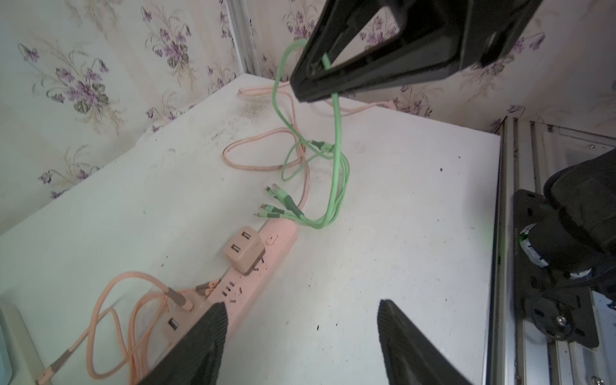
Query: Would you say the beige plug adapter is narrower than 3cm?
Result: Nope.
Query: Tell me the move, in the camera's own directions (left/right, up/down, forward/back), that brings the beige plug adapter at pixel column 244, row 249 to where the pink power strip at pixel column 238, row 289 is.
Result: 1cm left, then 5cm down, then 2cm forward.
